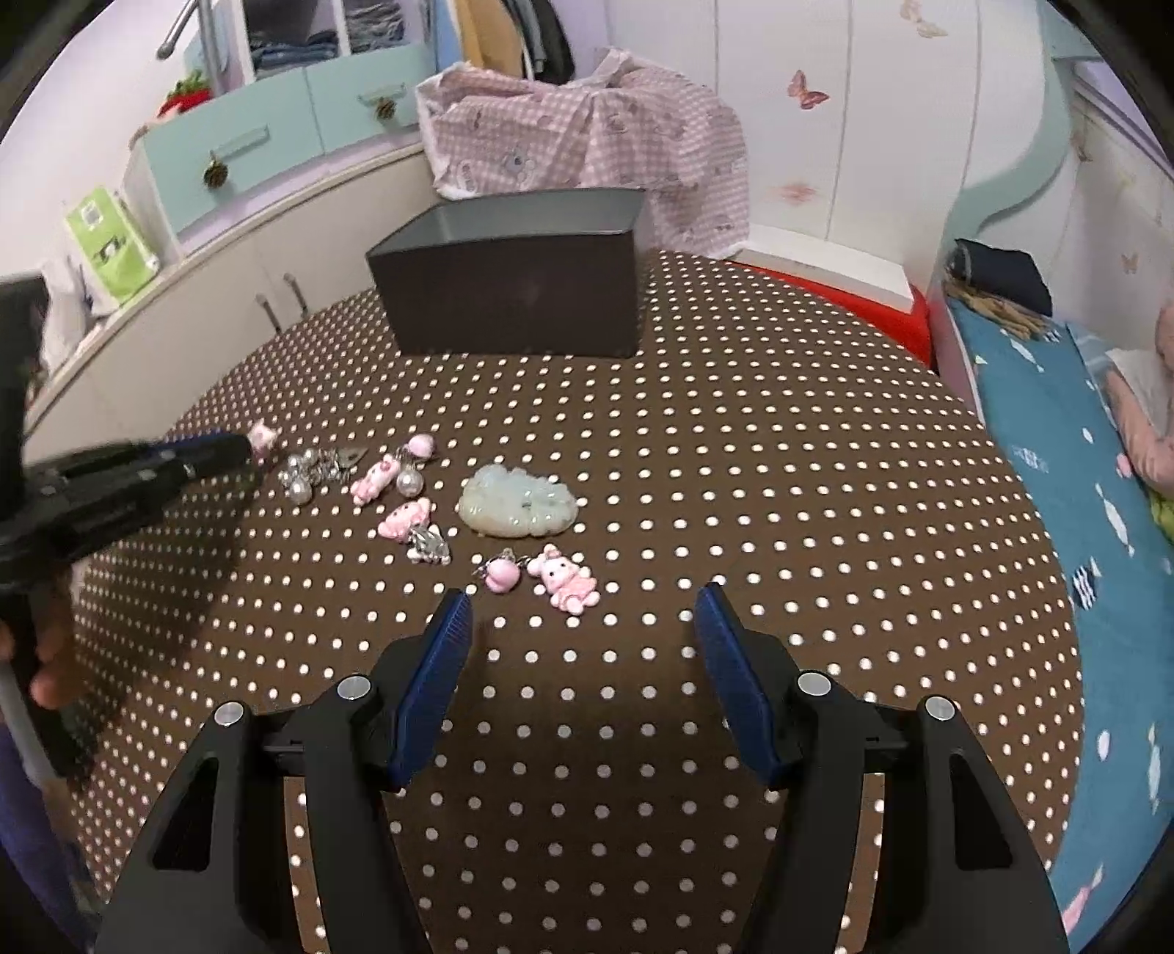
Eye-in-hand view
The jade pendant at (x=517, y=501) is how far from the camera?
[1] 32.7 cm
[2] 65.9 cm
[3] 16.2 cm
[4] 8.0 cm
3
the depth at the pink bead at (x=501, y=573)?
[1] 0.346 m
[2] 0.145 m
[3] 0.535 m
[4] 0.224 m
2
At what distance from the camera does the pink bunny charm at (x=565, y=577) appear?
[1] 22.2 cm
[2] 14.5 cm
2
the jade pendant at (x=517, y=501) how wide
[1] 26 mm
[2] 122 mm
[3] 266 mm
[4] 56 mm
1
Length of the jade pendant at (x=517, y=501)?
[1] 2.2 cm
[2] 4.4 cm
2
